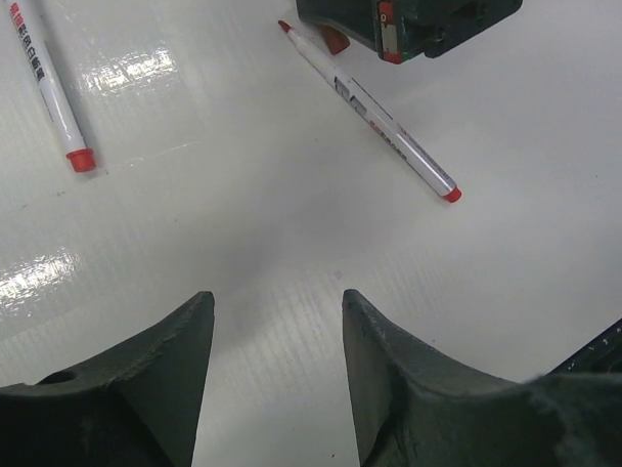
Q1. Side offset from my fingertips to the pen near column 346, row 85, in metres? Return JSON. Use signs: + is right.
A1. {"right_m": 0.033}

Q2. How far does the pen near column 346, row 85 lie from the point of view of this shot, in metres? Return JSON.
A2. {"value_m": 0.204}

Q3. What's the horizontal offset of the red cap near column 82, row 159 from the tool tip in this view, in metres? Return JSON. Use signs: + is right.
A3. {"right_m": -0.082}

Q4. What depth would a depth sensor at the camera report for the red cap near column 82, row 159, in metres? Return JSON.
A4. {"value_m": 0.164}

